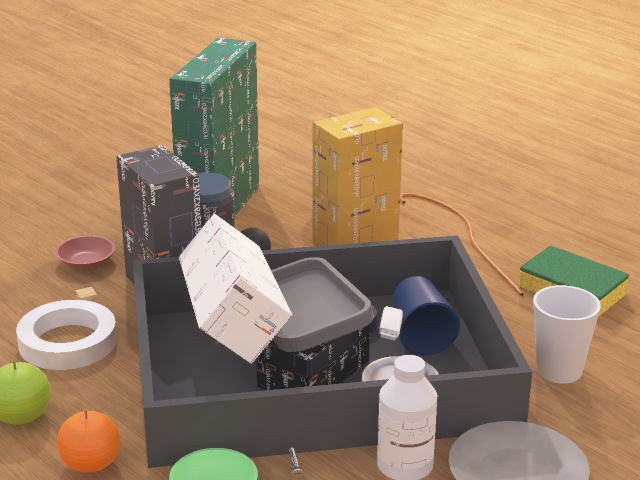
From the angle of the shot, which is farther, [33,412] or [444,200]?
[444,200]

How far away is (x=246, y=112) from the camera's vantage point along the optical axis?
5.762ft

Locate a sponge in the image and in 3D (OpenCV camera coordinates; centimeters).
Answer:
(575,274), at (31.8, 4.3, 158.0)

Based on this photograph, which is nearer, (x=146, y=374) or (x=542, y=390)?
(x=146, y=374)

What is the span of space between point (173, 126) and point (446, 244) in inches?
15.41

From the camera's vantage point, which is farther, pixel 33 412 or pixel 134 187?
pixel 134 187

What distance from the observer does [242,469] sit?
1.275m

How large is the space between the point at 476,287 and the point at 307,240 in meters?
0.324

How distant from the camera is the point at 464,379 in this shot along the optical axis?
130.6 cm

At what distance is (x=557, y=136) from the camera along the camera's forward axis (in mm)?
2024

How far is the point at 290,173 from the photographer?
1901 millimetres

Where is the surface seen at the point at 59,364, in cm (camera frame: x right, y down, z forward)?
(-29.6, 14.1, 144.3)

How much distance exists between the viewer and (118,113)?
6.882 feet

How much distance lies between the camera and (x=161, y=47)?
2.373 metres

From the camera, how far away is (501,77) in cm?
224.7

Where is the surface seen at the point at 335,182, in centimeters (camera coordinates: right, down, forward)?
(2.0, -7.3, 161.5)

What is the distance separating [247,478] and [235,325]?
153mm

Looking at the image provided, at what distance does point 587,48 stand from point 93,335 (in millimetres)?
1278
